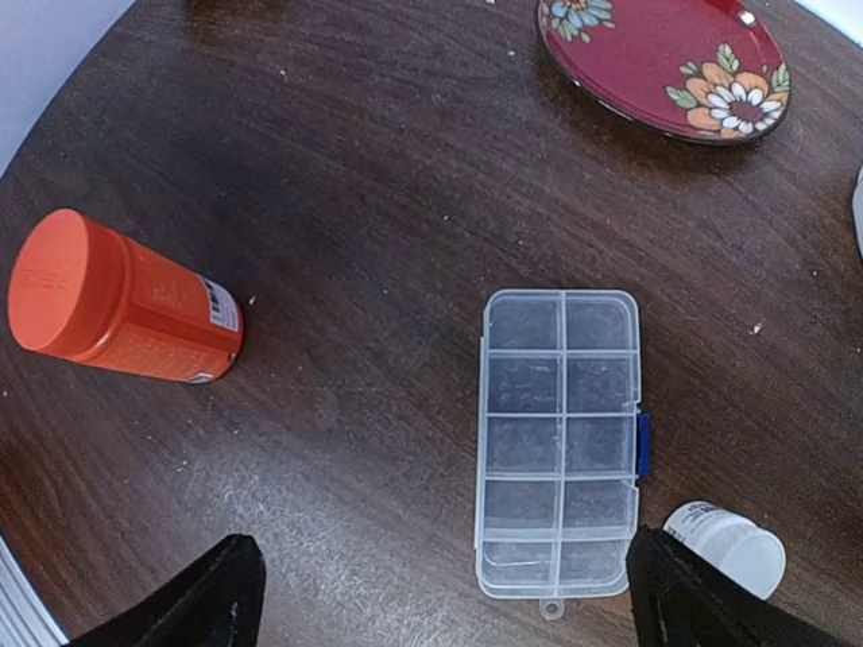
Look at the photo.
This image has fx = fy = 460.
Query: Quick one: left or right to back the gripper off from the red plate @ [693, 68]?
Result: left
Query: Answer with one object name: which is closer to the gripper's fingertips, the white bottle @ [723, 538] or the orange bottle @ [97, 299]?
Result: white bottle
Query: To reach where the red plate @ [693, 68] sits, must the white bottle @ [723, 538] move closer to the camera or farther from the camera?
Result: farther
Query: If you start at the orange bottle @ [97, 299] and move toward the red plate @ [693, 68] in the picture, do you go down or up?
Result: up
